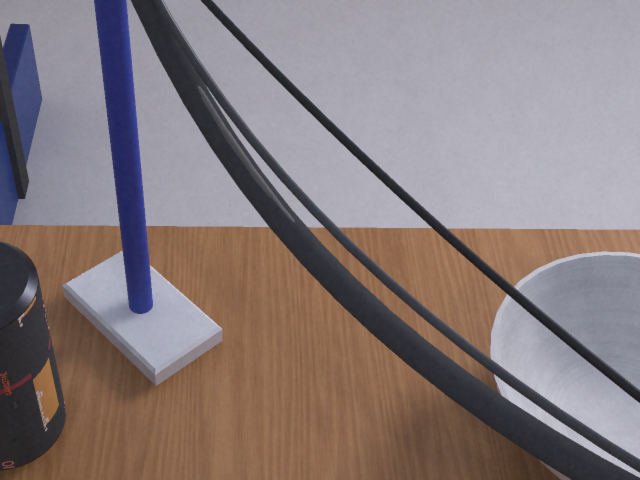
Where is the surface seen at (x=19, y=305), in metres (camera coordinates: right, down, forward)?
(-0.144, 0.031, 0.467)

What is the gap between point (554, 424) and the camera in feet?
1.894

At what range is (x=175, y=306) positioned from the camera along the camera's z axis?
0.610 metres

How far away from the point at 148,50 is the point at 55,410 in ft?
6.536

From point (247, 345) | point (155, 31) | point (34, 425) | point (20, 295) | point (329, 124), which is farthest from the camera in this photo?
point (247, 345)

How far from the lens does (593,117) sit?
2.347m

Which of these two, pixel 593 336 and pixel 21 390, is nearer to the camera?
pixel 21 390

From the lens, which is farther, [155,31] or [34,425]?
[34,425]

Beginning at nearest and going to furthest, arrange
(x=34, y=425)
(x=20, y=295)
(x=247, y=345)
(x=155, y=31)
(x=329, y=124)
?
1. (x=329, y=124)
2. (x=155, y=31)
3. (x=20, y=295)
4. (x=34, y=425)
5. (x=247, y=345)

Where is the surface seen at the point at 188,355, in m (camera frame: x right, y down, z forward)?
(-0.080, 0.070, 0.590)

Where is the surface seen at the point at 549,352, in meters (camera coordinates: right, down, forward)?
(0.142, 0.070, 0.604)

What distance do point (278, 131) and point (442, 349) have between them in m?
1.655

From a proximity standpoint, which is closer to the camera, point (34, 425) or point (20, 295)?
point (20, 295)

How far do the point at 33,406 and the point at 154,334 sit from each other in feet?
0.329

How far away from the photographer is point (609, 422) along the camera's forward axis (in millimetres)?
583

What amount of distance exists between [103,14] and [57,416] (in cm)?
22.6

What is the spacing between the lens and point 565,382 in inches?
23.64

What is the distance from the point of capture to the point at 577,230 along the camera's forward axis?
0.705 meters

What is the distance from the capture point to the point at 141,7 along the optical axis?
428 millimetres

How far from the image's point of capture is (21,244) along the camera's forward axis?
2.165 feet

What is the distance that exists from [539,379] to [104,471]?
10.33 inches

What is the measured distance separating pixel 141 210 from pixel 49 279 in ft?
0.420

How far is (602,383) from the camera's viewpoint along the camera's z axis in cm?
60.3
